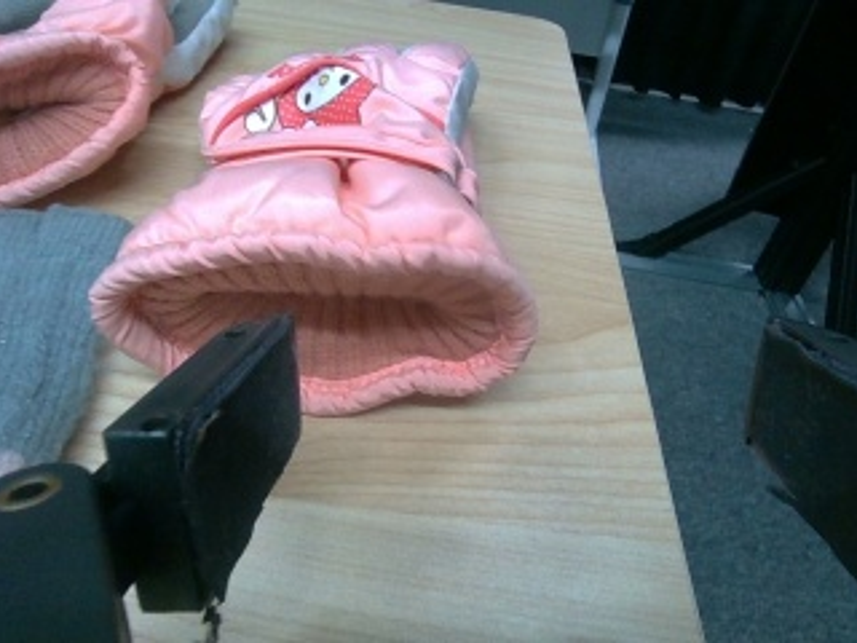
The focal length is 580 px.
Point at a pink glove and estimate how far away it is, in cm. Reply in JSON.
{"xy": [325, 229], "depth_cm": 12.0}
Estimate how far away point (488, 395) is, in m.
0.163
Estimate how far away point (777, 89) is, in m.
1.081
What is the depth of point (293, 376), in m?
0.094
